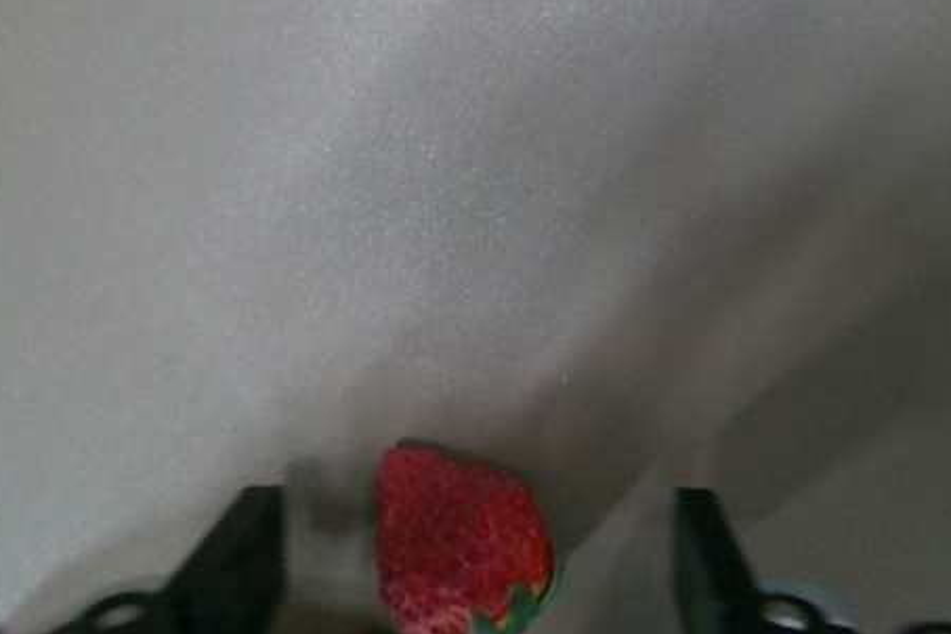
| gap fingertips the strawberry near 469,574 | 1 inch. |
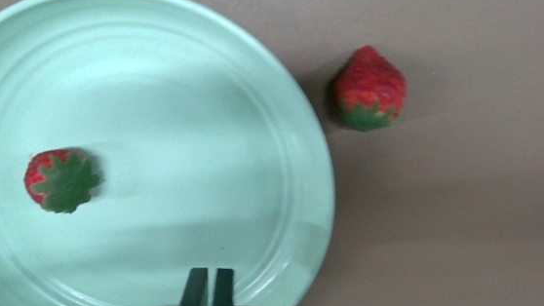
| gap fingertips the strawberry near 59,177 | 4 inches. |
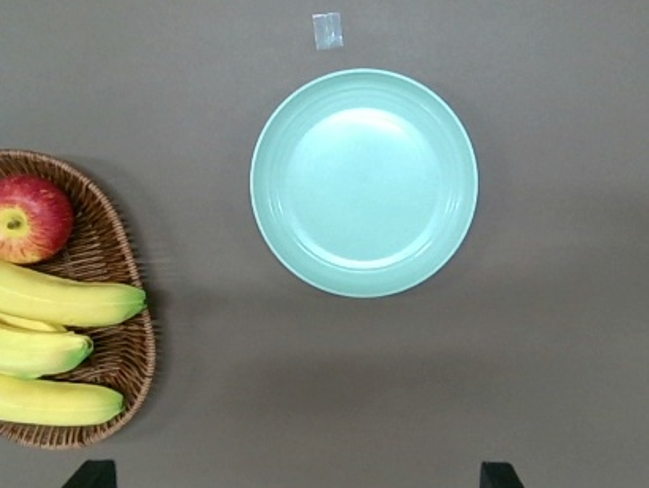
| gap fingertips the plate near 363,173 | 16 inches. |
